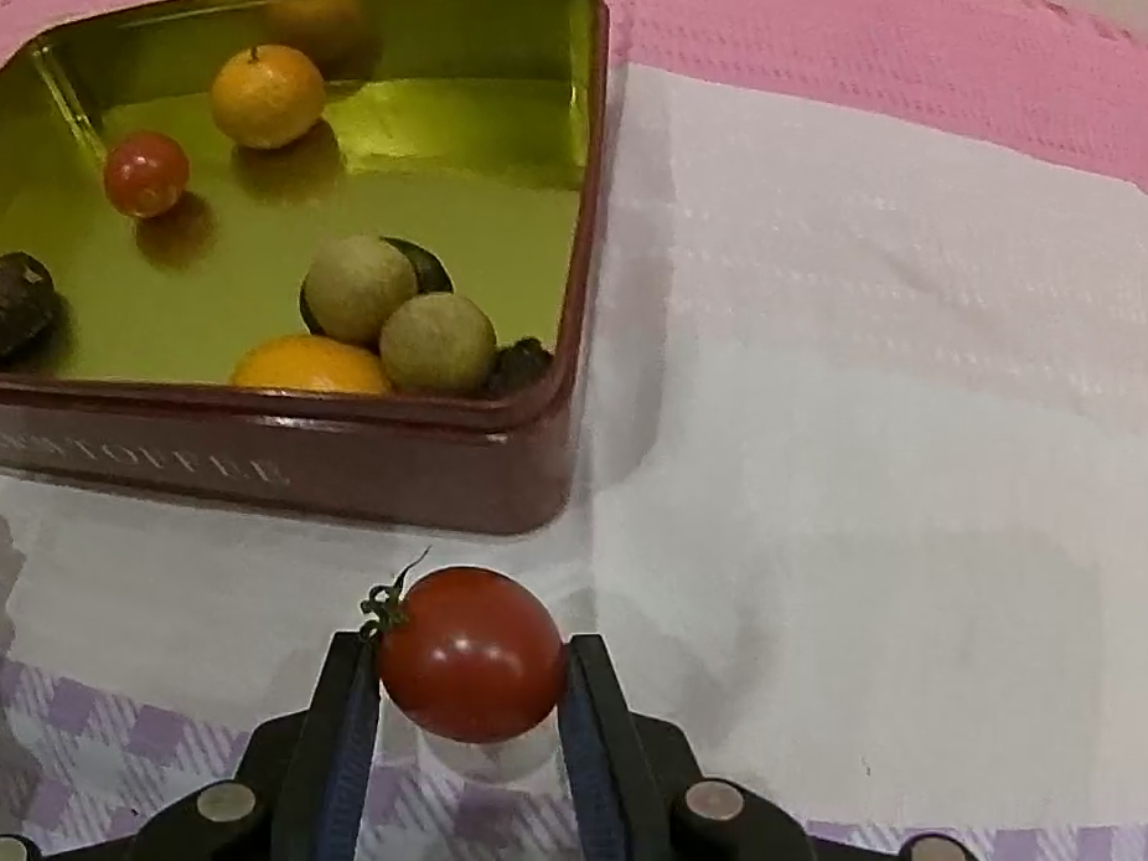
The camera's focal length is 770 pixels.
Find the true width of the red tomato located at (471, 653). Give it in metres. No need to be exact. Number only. 0.03
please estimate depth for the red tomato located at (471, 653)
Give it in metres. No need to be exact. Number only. 0.11
